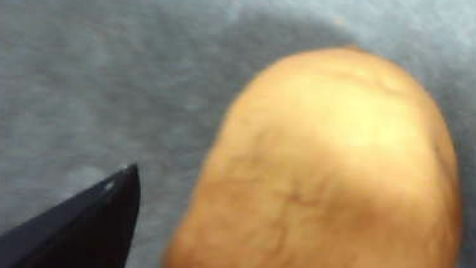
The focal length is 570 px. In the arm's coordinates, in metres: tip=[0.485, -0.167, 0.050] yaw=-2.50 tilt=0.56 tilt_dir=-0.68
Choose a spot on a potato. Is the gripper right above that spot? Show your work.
Potato: at (323, 219)
Spot straight below the gripper: (319, 182)
Error right in the picture: about 0.005 m
Error up in the picture: about -0.007 m
Picture right, in the arm's axes = (cos(yaw), sin(yaw)) = (cos(-2.50), sin(-2.50)) = (-0.801, -0.598)
Picture up, in the arm's axes = (-sin(yaw), cos(yaw)) = (0.598, -0.801)
Move = error right * picture right + error up * picture up = 0.005 * (-0.801, -0.598) + (-0.007) * (0.598, -0.801) = (-0.008, 0.003) m
Goal = tip + move = (0.485, -0.167) + (-0.008, 0.003) = (0.477, -0.164) m
Length of the move = sqrt((-0.008)^2 + 0.003^2) = 0.009 m
Lined up (within 0.02 m)? 0.009 < 0.02, so yes
